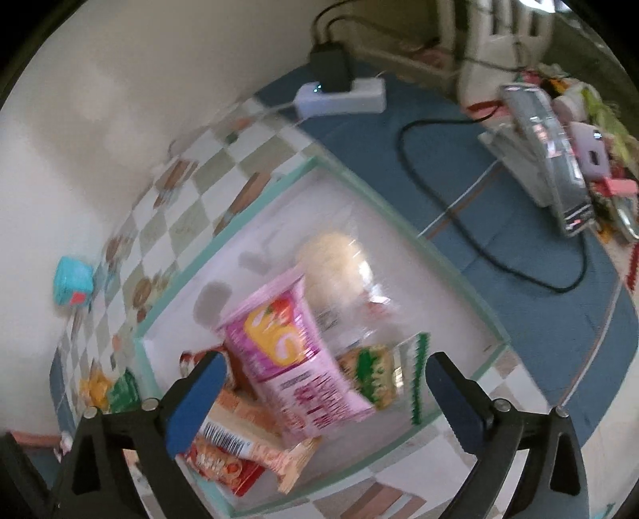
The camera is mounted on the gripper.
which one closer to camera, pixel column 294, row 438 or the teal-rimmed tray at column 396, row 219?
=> Pixel column 294, row 438.
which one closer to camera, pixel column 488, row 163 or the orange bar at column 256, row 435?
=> The orange bar at column 256, row 435.
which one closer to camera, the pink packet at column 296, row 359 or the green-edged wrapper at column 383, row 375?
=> The pink packet.
